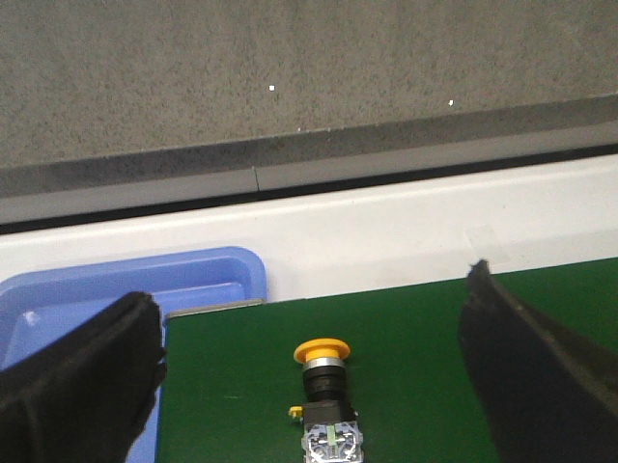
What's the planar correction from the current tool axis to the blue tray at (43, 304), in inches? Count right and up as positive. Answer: (-9.6, -6.5)
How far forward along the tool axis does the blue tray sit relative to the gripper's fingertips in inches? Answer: 11.6
